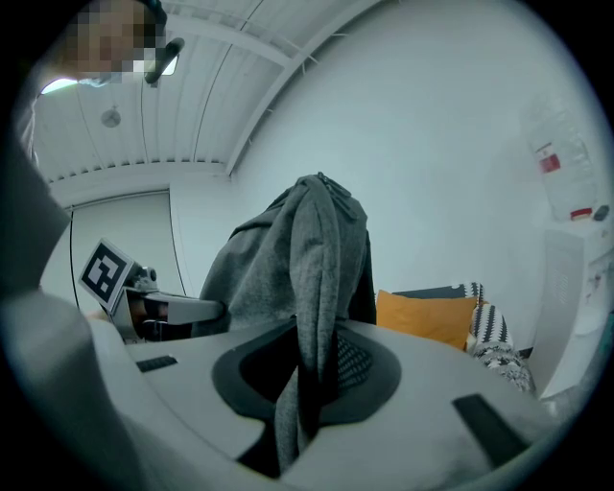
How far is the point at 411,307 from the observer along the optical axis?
0.603m

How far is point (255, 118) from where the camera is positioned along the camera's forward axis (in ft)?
4.407

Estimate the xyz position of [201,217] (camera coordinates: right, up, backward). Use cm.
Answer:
(-159.7, 39.5, -188.0)

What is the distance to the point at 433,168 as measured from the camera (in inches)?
22.26

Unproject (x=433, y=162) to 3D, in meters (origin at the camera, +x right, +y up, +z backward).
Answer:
(0.654, 0.424, -0.557)

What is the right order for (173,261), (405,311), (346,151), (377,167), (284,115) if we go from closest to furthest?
(405,311), (377,167), (346,151), (284,115), (173,261)

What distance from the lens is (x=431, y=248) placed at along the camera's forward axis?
2.131ft

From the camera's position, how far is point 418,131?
55.9 cm

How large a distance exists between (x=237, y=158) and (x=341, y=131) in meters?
1.986

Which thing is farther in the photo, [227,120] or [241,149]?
[241,149]

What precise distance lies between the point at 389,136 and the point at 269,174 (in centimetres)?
128.2

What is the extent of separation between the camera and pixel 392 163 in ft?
2.327

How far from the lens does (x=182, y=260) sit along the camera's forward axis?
1611 millimetres

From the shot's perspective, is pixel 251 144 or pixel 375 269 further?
pixel 251 144

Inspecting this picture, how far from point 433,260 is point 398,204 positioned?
0.369 m

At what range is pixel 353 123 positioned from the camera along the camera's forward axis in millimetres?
804

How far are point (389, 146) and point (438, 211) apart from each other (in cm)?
46.8

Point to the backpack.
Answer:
(287, 258)
